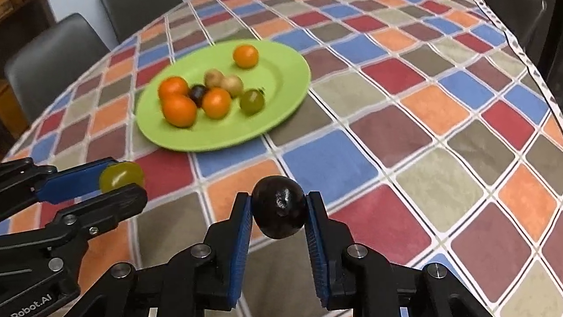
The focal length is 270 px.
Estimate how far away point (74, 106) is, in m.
0.388
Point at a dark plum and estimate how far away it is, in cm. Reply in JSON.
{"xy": [278, 206], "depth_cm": 10.5}
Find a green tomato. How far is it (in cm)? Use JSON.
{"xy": [120, 174], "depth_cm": 12.9}
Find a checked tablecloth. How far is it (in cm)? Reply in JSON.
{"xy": [426, 105], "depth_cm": 27.4}
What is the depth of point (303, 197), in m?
0.111
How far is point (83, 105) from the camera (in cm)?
38.6
